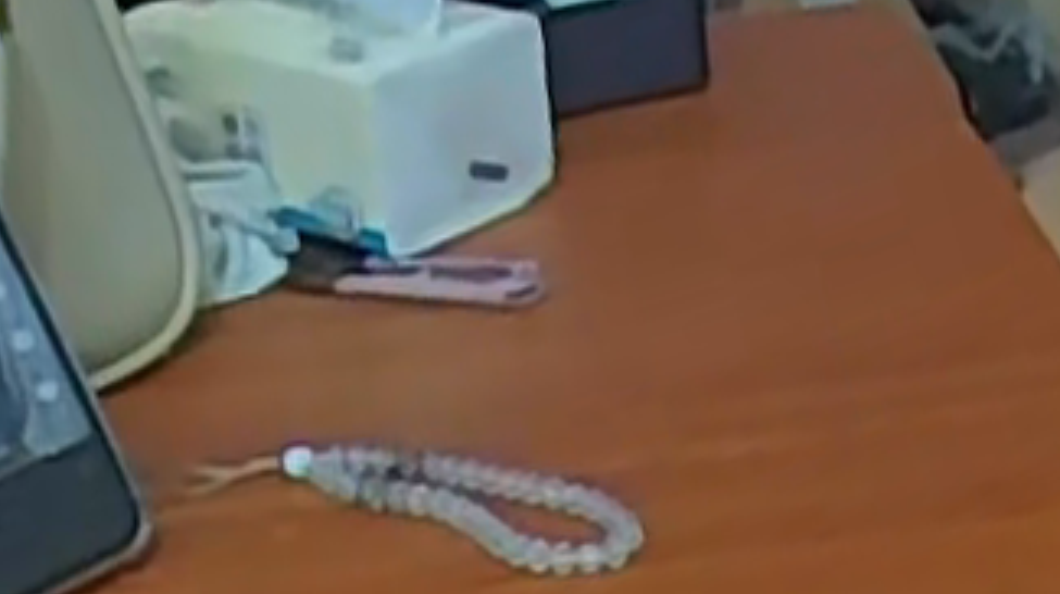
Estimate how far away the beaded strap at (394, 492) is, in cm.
58.8
